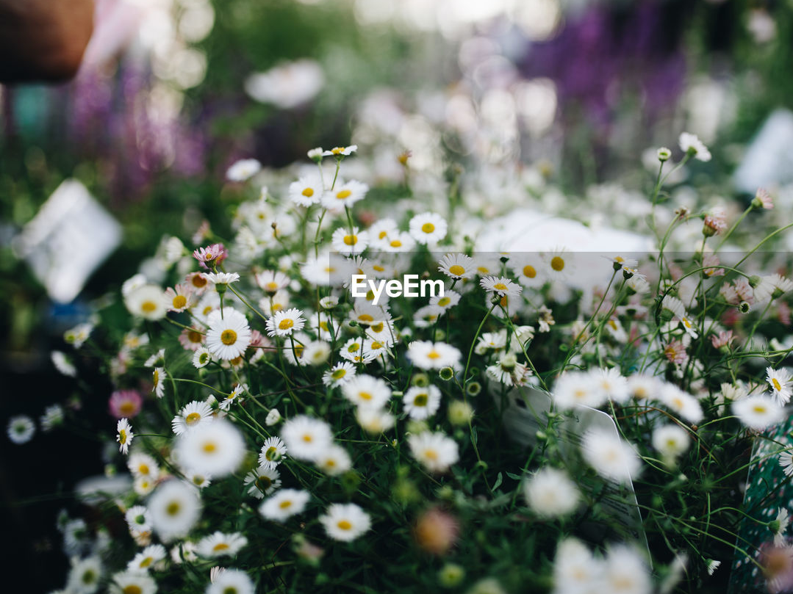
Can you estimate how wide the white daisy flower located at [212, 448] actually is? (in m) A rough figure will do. approx. 0.02m
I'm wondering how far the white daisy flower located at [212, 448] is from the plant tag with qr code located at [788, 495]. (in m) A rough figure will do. approx. 0.20m
